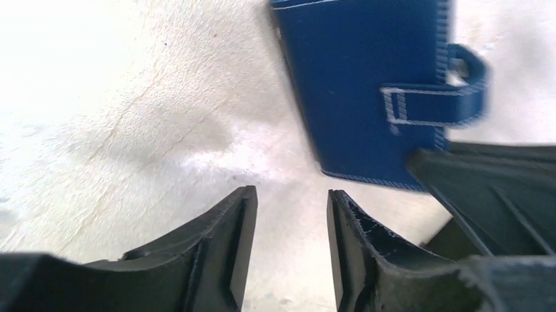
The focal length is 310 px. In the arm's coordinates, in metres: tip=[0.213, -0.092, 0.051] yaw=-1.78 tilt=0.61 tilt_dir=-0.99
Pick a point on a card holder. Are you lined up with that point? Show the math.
Card holder: at (362, 19)
Going straight down, the gripper lands at: (263, 157)
Gap right in the image ≈ 0.035 m
Gap up in the image ≈ 0.077 m
Image right, in the arm's axes = (cos(yaw), sin(yaw)) = (cos(-1.78), sin(-1.78)) = (-0.208, -0.978)
Image up, in the arm's axes = (-sin(yaw), cos(yaw)) = (0.978, -0.208)
Move = gap right · image right + gap up · image up = 0.035 · (-0.208, -0.978) + 0.077 · (0.978, -0.208) = (0.068, -0.050) m
Target = tip + move = (0.213, -0.092) + (0.068, -0.050) = (0.281, -0.142) m
Distance to move = √(0.068² + (-0.050)²) = 0.084 m
Lined up (within 0.02 m)? 0.084 ≥ 0.02, so no
